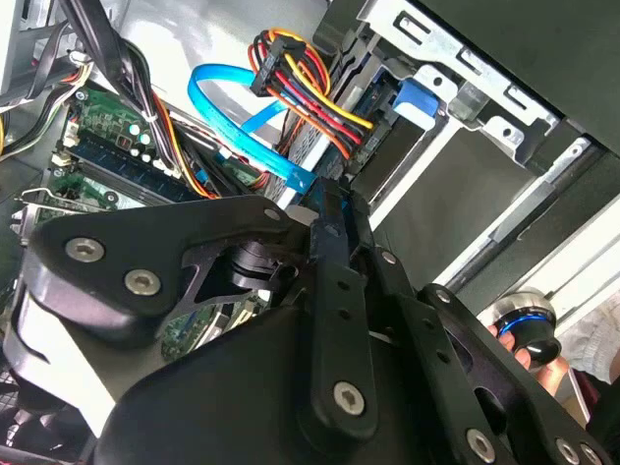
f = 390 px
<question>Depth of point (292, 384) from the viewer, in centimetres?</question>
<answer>approximately 7cm</answer>
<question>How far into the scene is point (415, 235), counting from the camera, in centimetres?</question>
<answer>approximately 26cm</answer>
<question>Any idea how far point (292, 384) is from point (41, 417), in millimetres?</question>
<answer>approximately 341mm</answer>
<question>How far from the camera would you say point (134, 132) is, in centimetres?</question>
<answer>approximately 29cm</answer>
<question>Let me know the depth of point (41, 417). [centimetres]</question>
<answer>approximately 31cm</answer>
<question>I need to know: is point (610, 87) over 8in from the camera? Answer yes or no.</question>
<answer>no</answer>
